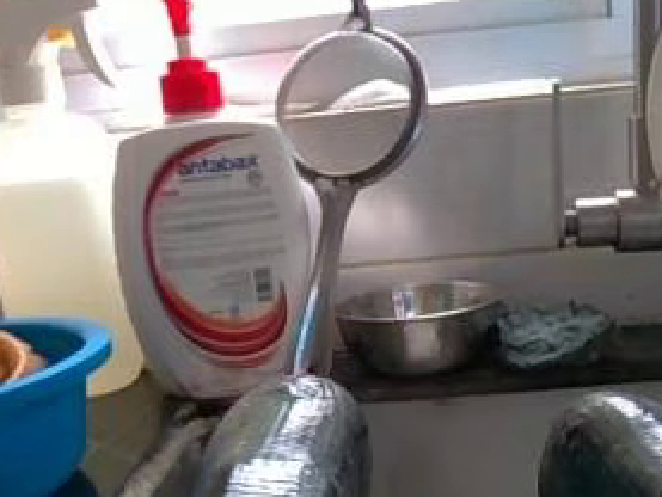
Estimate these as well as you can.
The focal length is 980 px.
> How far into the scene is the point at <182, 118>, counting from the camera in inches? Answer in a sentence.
Along the camera's viewing axis, the point at <182, 118> is 18.2 inches out.
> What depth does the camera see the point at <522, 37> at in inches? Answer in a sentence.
In camera coordinates, the point at <522, 37> has a depth of 22.4 inches.
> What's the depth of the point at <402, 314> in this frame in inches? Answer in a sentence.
From the viewpoint of this photo, the point at <402, 314> is 19.3 inches away.
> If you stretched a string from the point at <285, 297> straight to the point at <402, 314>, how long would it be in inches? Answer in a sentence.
The distance of the point at <285, 297> from the point at <402, 314> is about 2.6 inches.
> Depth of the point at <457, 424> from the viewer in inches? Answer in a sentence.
In camera coordinates, the point at <457, 424> has a depth of 17.8 inches.
